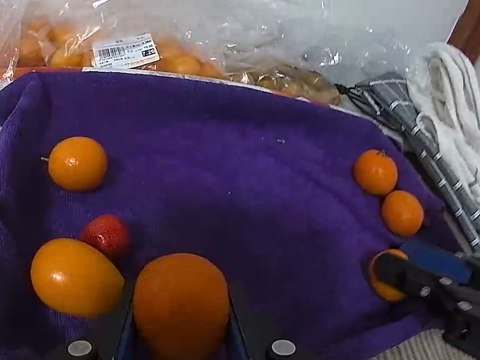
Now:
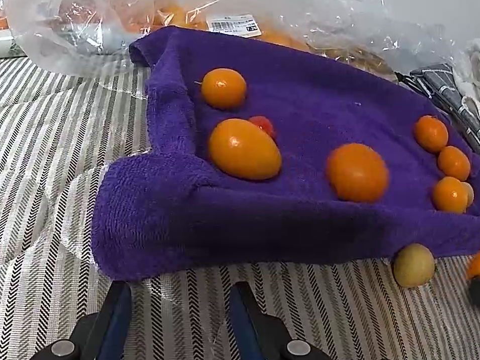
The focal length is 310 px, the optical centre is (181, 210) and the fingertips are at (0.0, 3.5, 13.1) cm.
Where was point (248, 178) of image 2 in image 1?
[81, 314]
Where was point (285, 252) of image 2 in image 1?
out of view
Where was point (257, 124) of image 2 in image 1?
[92, 238]
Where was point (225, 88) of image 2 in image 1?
[77, 167]
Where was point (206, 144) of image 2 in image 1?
[27, 274]
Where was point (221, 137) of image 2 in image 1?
[43, 268]
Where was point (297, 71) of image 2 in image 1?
[195, 111]
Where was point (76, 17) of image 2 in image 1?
out of view
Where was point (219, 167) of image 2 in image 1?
[45, 304]
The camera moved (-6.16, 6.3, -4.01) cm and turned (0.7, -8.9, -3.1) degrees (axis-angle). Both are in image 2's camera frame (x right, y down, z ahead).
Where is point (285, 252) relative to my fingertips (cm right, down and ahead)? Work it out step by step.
In image 1: out of view, so can't triangulate
Depth by eye ≈ 14.0 cm
Right of the camera ≈ 4.9 cm
Down from the camera ≈ 2.0 cm
Offset = (right, down, depth) - fingertips = (4.9, 2.0, 14.0) - (0.0, 3.5, 13.1) = (4.9, -1.5, 0.9) cm
Would closing now pinch that exact spot? maybe
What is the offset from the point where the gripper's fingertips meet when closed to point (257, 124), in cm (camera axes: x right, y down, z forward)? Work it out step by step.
In image 1: (92, 238)
Lens distortion: small
Corrected for the turn = (92, 238) rotated by (-0.7, 8.9, 3.1) degrees = (141, 237)
Shift in x = 141 - 257 = -116 px
Pixels from centre = 141 - 181 = -40 px
Depth = (focal length × move right - pixels from centre × move ahead) / shift = (310 × (-6.16) - (-40) × (-4.01)) / (-116) = (-1909.6 - 160.4) / (-116) = -2070 / (-116) = 17.8 cm
Right of the camera ≈ 4.6 cm
Down from the camera ≈ -5.2 cm
Offset = (right, down, depth) - fingertips = (4.6, -5.2, 17.8) - (0.0, 3.5, 13.1) = (4.6, -8.7, 4.7) cm
Would closing now pinch that exact spot? no
